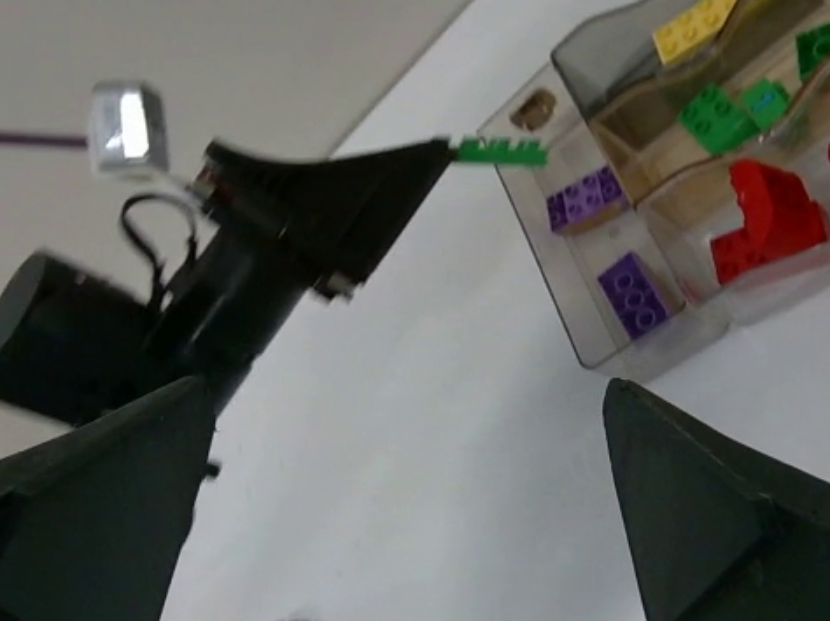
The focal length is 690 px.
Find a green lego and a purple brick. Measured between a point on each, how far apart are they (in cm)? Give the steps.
Green lego: pixel (710, 118), depth: about 44.7 cm
Purple brick: pixel (633, 294), depth: about 45.5 cm
Gap in the image plane: about 12.6 cm
Depth gap = 45.5 - 44.7 = 0.8 cm
Straight-line distance = sqrt(gap in the image plane^2 + depth gap^2) = sqrt(12.6^2 + 0.8^2) = 12.6 cm
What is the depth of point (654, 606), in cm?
11.6
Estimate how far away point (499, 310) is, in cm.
56.4
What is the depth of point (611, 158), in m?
0.451
